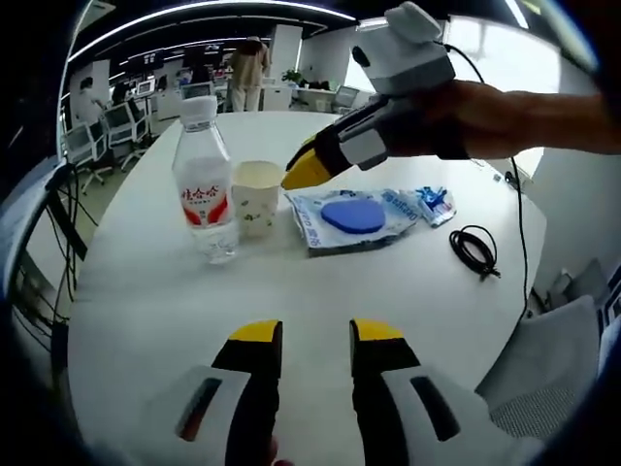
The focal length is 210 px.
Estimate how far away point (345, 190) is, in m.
0.360
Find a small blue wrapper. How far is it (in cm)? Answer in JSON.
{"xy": [432, 202], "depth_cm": 37.0}
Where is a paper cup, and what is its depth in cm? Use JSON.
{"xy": [256, 199], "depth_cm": 21.0}
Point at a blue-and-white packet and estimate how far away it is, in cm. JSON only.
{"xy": [310, 225], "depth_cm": 26.6}
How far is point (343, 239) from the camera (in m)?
0.266
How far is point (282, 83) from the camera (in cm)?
281.7
